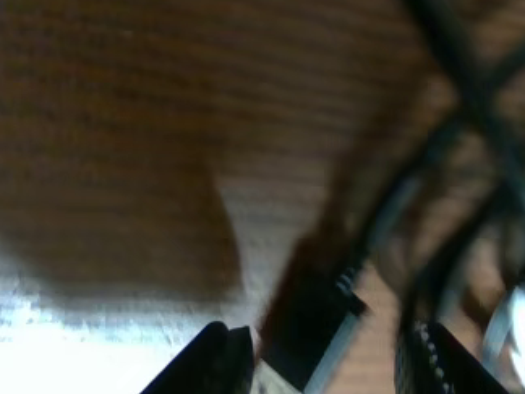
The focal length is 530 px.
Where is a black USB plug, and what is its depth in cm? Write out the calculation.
Location: (318, 313)
Endpoints: (265, 338), (330, 375)
Apparent span = √((330 − 265)² + (375 − 338)²) = 75 px
Physical span ≈ 1.5 cm
Distance = focal length × physical span ÷ apparent span = 530 × 1.5 ÷ 75 = 10.6 cm
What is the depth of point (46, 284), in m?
0.089
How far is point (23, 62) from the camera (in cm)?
7.6
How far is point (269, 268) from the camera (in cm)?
10.2
